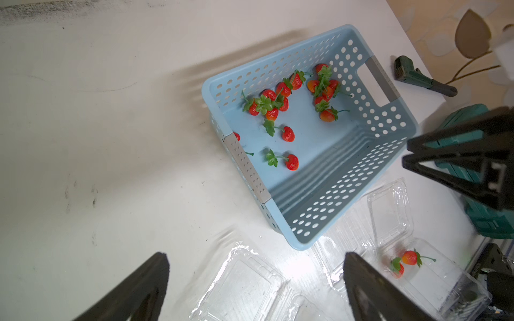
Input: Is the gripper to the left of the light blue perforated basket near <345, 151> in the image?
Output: Yes
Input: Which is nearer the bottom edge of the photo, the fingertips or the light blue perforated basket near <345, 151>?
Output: The fingertips are nearer the bottom of the photo than the light blue perforated basket near <345, 151>.
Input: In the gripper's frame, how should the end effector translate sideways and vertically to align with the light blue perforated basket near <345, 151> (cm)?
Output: Move 17.1 cm right and 5.4 cm down.
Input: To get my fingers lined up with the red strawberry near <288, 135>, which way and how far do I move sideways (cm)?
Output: Best guess: 5.3 cm right.
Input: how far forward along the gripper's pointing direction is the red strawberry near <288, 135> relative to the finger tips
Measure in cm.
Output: 22.2 cm along the approach axis.
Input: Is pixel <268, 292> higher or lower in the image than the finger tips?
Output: In the image, pixel <268, 292> appears lower than the finger tips.
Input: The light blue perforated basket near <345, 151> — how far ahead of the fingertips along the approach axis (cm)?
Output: I'd say 25.1 cm.
